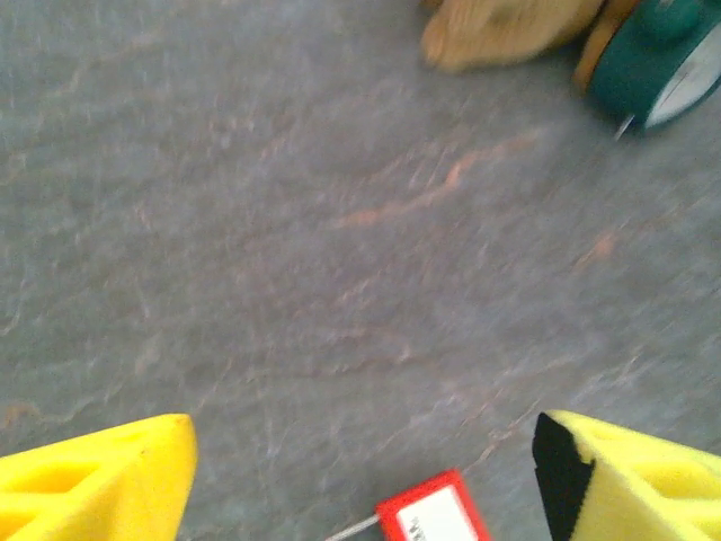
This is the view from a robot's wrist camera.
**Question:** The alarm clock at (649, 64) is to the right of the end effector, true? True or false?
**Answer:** true

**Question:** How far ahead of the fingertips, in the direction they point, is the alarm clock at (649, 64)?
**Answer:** 26.2 cm

